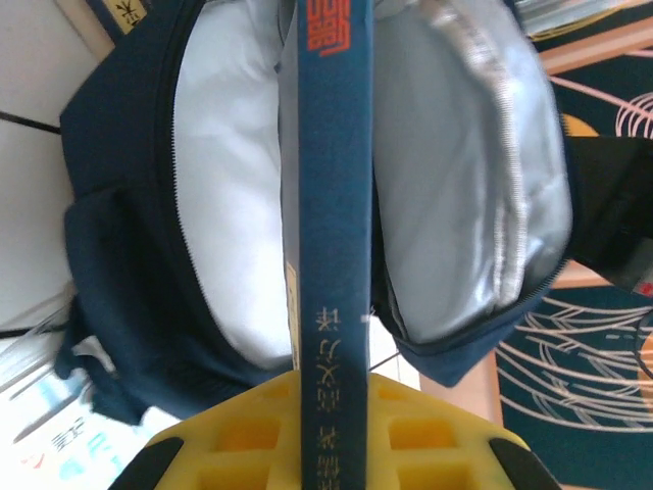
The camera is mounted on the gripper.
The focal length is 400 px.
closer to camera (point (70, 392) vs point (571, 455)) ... point (70, 392)
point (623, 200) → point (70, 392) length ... 11.0 in
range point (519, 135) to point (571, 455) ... 25.8 in
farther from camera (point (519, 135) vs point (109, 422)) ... point (109, 422)
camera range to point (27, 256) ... 7.3 in
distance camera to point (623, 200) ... 7.4 in
